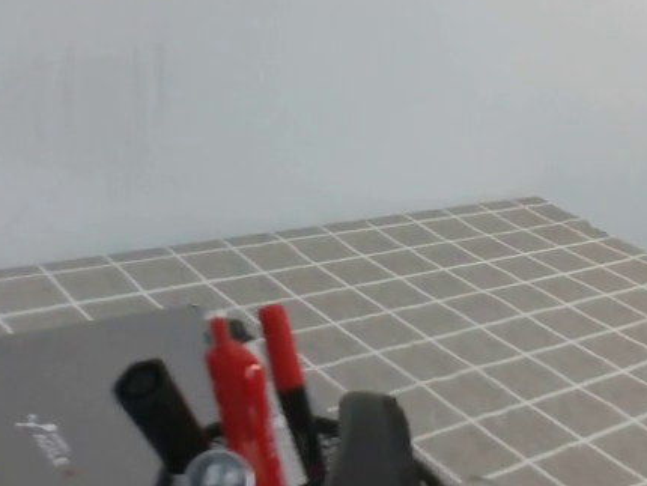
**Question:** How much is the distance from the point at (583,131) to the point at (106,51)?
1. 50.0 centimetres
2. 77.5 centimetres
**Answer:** 1

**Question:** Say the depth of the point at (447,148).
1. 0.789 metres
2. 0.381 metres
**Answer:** 1

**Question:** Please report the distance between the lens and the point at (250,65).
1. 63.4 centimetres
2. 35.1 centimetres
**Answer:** 1

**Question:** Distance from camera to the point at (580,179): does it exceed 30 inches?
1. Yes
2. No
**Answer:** 1

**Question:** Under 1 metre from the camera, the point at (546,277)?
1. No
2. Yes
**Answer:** 2

